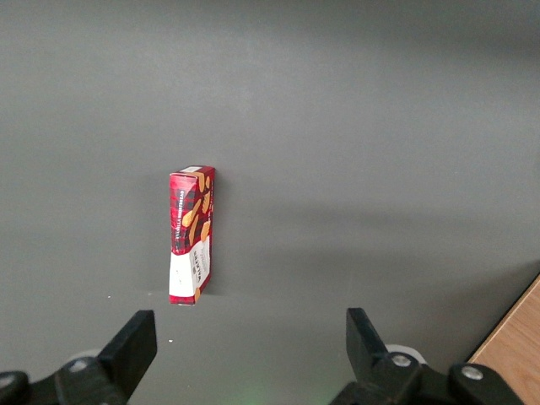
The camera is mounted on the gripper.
range to the spot at pixel x=267, y=62	48.7 centimeters
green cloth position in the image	green cloth not visible
red snack box position in the image	x=191, y=234
straight-line distance the spot at pixel x=136, y=159 to the spot at pixel x=411, y=188	44.8 centimeters
